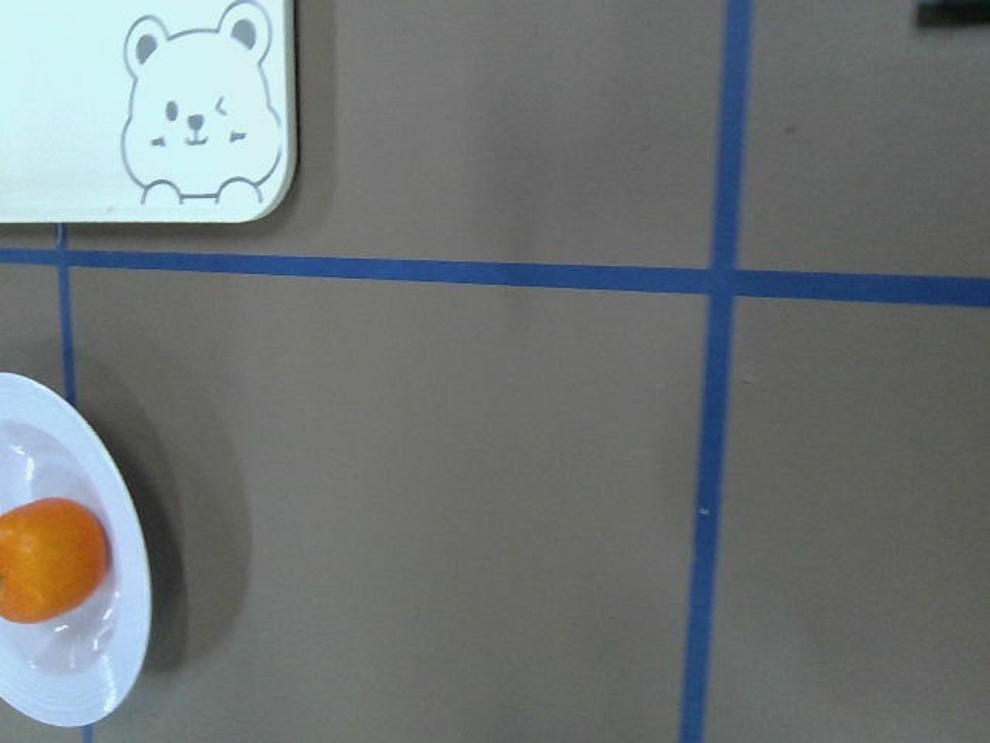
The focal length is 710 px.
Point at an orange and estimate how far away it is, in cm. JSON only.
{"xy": [53, 540], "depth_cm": 41.2}
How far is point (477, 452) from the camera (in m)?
0.334
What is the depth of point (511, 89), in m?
0.308
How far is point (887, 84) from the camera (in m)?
0.249
